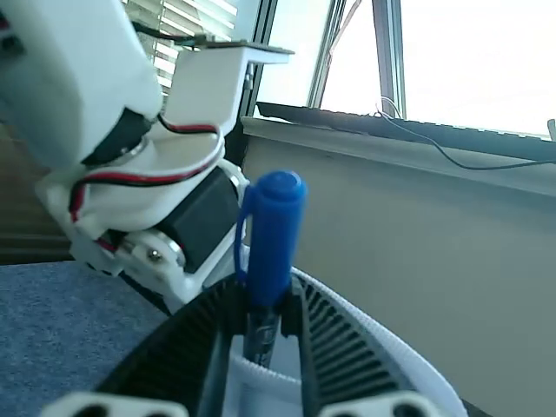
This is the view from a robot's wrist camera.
Please report the distance between the lens and the spot at (x=295, y=24). [meters] Digits only.
=> 0.746
Please report the distance between the lens and the spot at (x=403, y=54). [meters] Digits only.
=> 0.728
Please report the distance between the lens and the spot at (x=393, y=40). [meters] Digits only.
=> 0.718
Please report the distance between the lens and the spot at (x=435, y=278). [meters] Digits only.
=> 0.479
Please report the distance between the lens and the spot at (x=3, y=305). [meters] Digits only.
=> 0.413
Please report the distance between the lens and the spot at (x=349, y=360). [meters] Digits only.
=> 0.089
depth from camera for the spot at (x=254, y=103)
[meters] Digits only.
=> 0.741
How distant is the spot at (x=3, y=305) from the spot at (x=254, y=103) in meters? Digits only.
=> 0.504
